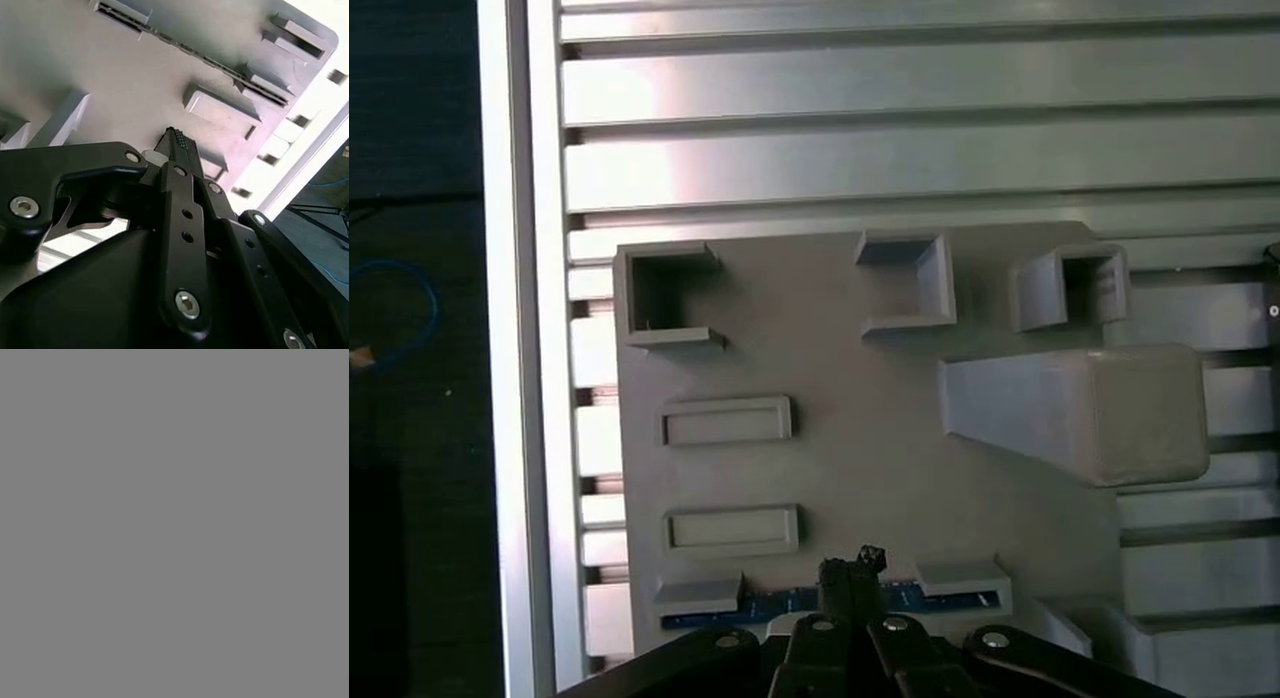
[INFO] camera-to-plate at (97, 76) distance: 8.9 inches.
[INFO] pixel (309, 232) camera depth: 57.0 inches.
[INFO] depth difference (pixel (330, 136) farther than pixel (207, 61)): 1.8 inches.
[INFO] estimated depth of pixel (44, 11): 8.0 inches.
[INFO] pixel (128, 268) camera depth: 3.0 inches.
